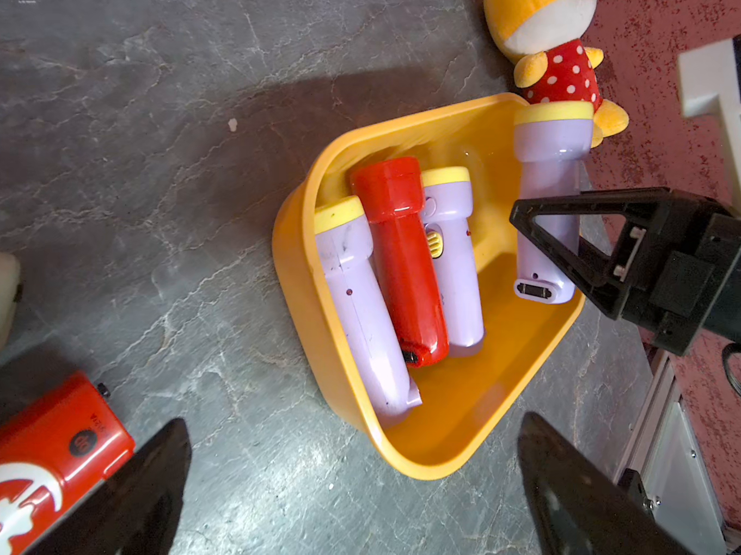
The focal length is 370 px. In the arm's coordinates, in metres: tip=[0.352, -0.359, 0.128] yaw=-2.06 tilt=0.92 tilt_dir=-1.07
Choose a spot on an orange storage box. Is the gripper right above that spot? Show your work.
Orange storage box: at (469, 401)
Spot straight below the gripper: (223, 383)
Error right in the picture ≈ 0.131 m
Error up in the picture ≈ -0.015 m
Picture right, in the arm's axes = (cos(yaw), sin(yaw)) = (cos(-2.06), sin(-2.06)) = (-0.470, -0.883)
Picture up, in the arm's axes = (-sin(yaw), cos(yaw)) = (0.883, -0.470)
Move = error right × picture right + error up × picture up = 0.131 × (-0.470, -0.883) + (-0.015) × (0.883, -0.470) = (-0.075, -0.109) m
Target = tip + move = (0.352, -0.359) + (-0.075, -0.109) = (0.277, -0.468) m
Length of the move = √((-0.075)² + (-0.109)²) = 0.132 m
Lined up (within 0.02 m)? 0.132 ≥ 0.02, so no
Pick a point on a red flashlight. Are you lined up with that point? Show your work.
Red flashlight: at (389, 189)
Spot straight below the gripper: (223, 383)
Error right in the picture ≈ 0.074 m
Error up in the picture ≈ 0.099 m
Picture right, in the arm's axes = (cos(yaw), sin(yaw)) = (cos(-2.06), sin(-2.06)) = (-0.470, -0.883)
Picture up, in the arm's axes = (-sin(yaw), cos(yaw)) = (0.883, -0.470)
Move = error right × picture right + error up × picture up = 0.074 × (-0.470, -0.883) + 0.099 × (0.883, -0.470) = (0.053, -0.112) m
Target = tip + move = (0.352, -0.359) + (0.053, -0.112) = (0.405, -0.471) m
Length of the move = √(0.053² + (-0.112)²) = 0.124 m
Lined up (within 0.02 m)? 0.124 ≥ 0.02, so no
